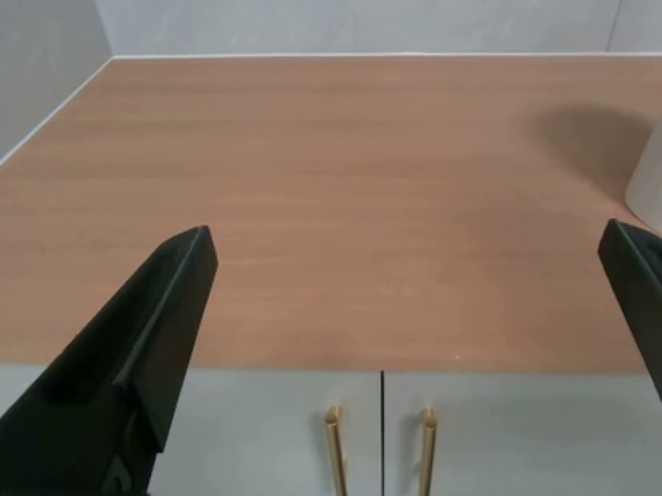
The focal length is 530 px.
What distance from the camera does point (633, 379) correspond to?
37.4 cm

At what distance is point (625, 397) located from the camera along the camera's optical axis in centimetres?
40.7

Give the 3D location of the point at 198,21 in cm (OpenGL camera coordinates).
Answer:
(-20.5, 35.3, -84.1)

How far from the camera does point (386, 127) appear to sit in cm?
66.1

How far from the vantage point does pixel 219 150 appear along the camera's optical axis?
63.4 centimetres

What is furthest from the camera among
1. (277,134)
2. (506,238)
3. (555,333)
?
(277,134)

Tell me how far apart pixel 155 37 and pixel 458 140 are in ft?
1.751

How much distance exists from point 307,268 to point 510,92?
448mm

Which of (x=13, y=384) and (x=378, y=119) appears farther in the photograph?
(x=378, y=119)

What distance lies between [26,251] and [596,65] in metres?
0.801

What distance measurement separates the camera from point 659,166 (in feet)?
1.507

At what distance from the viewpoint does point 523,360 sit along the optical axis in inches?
14.69

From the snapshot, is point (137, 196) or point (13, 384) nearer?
point (13, 384)

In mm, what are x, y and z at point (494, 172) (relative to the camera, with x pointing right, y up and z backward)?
(181, 84, -570)

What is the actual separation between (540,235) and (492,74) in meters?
0.391

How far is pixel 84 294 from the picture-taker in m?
0.454

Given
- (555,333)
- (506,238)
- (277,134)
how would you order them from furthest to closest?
(277,134) → (506,238) → (555,333)

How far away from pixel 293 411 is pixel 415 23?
2.075ft

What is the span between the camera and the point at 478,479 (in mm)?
534

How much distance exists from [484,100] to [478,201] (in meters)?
0.248

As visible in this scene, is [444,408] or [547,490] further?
[547,490]

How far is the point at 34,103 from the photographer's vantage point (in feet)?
2.307

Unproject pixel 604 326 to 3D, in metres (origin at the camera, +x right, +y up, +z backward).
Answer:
(0.214, -0.061, -0.391)
